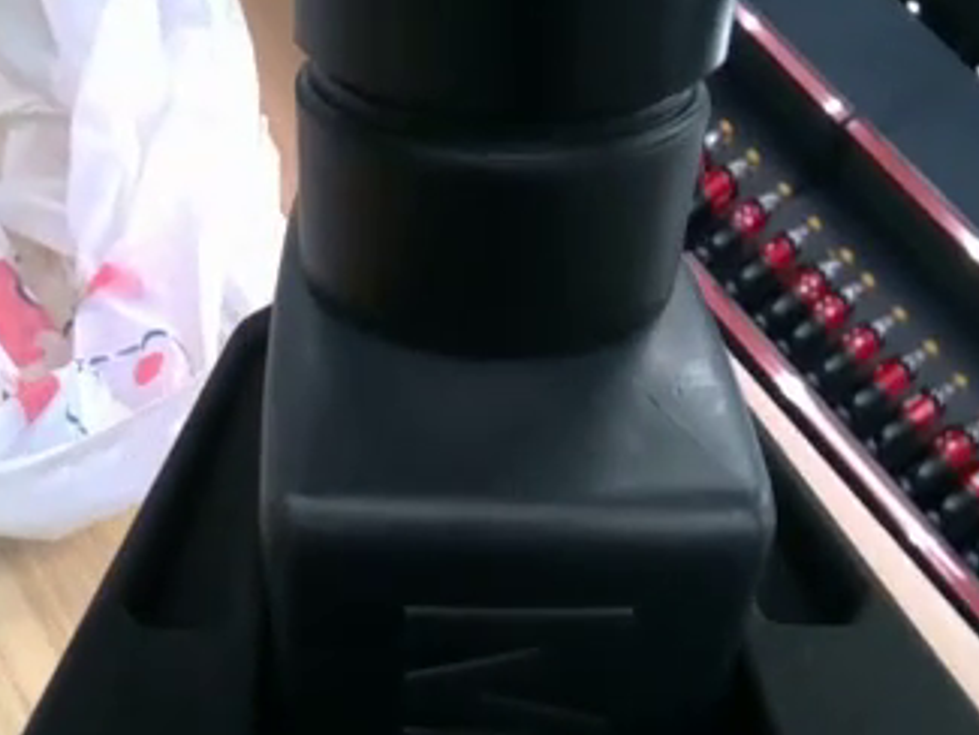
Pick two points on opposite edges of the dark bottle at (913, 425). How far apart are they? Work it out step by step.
Actual size ~ 21.3 cm
Endpoints: (883, 462), (957, 374)
Size in pixels = sqrt((957 - 883)**2 + (462 - 374)**2) = 115 px
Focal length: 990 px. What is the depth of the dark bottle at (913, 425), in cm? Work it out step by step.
Depth = focal length * actual size / size in pixels = 990 * 21.3 / 115 = 183.4 cm
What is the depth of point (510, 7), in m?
0.063
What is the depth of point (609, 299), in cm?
7.7
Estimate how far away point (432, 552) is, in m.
0.067
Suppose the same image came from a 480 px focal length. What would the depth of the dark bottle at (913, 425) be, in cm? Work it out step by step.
Depth = focal length * actual size / size in pixels = 480 * 21.3 / 115 = 88.9 cm
